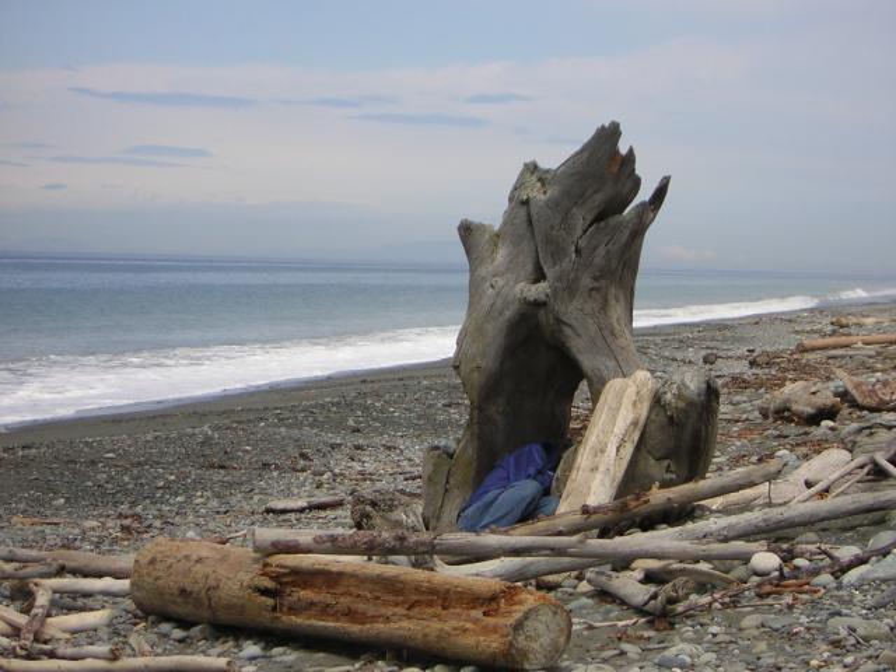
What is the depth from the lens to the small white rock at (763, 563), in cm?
1380.0
